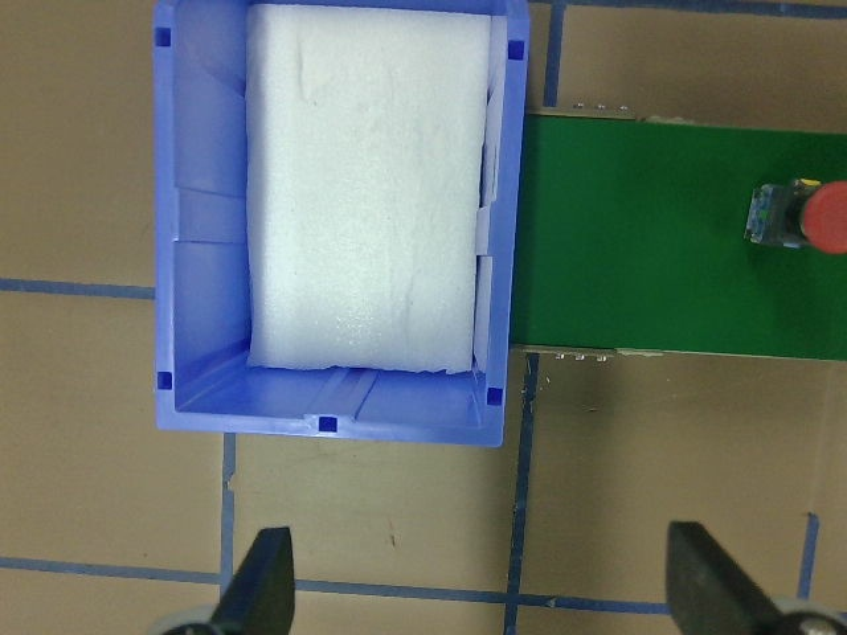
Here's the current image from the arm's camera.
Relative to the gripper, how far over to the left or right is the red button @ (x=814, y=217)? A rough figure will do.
right 19 centimeters
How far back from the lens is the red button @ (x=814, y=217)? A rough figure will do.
~32 centimeters
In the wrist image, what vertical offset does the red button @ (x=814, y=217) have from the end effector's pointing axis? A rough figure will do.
up 9 centimeters
